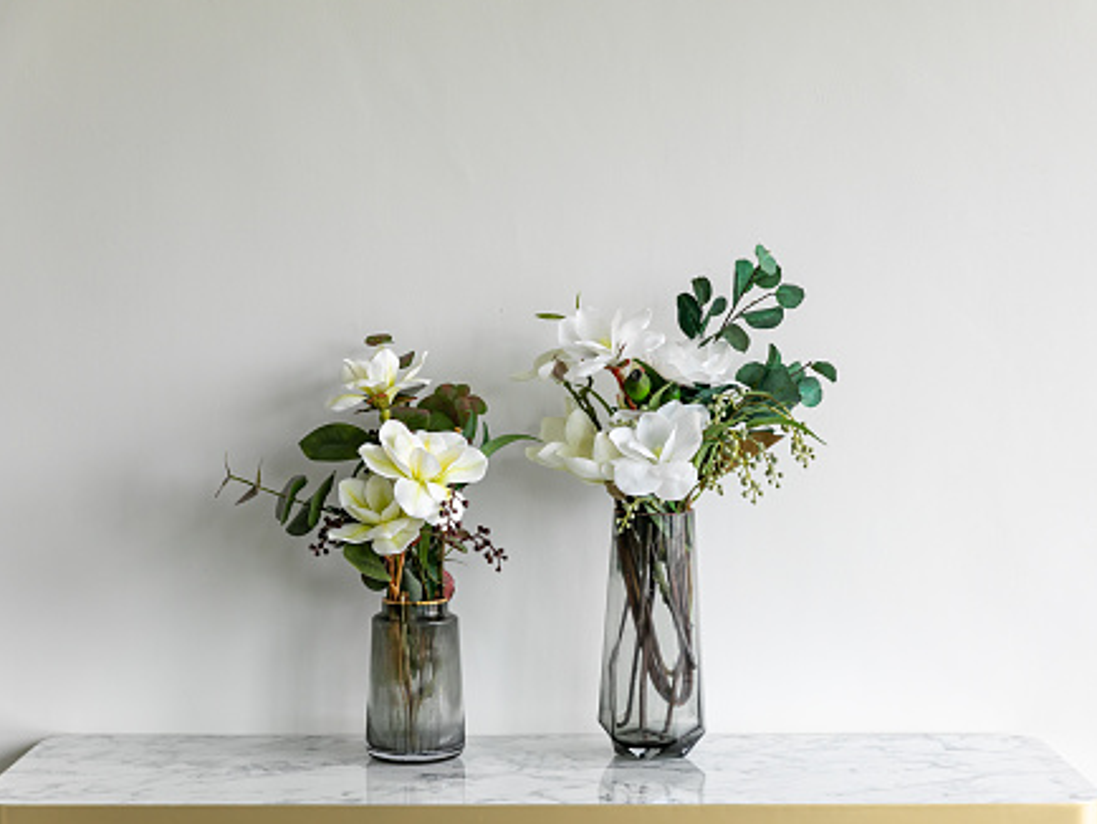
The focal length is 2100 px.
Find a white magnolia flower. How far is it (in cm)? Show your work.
Location: (423, 468)
Opposite edges: (362, 446), (476, 481)
Apparent size = sqrt((476 - 362)^2 + (481 - 446)^2) = 119 px
Real size ≈ 13.3 cm
Distance from the camera = focal length * real size / apparent size = 2100 * 13.3 / 119 = 234.7 cm
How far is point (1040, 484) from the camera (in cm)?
259.0
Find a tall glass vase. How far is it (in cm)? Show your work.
Location: (653, 638)
Opposite edges: (650, 757), (653, 514)
Apparent size = sqrt((653 - 650)^2 + (757 - 514)^2) = 243 px
Real size ≈ 28.1 cm
Distance from the camera = focal length * real size / apparent size = 2100 * 28.1 / 243 = 242.8 cm
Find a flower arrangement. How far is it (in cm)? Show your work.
Location: (668, 463)
Opposite edges: (628, 751), (698, 281)
Apparent size = sqrt((698 - 628)^2 + (751 - 281)^2) = 475 px
Real size ≈ 55.0 cm
Distance from the camera = focal length * real size / apparent size = 2100 * 55.0 / 475 = 243.2 cm
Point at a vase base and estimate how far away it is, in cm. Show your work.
Location: (415, 757)
Opposite edges: (370, 754), (463, 749)
Apparent size = sqrt((463 - 370)^2 + (754 - 749)^2) = 93 px
Real size ≈ 10.8 cm
Distance from the camera = focal length * real size / apparent size = 2100 * 10.8 / 93 = 243.9 cm
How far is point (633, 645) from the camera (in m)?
2.438
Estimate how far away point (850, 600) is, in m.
2.586
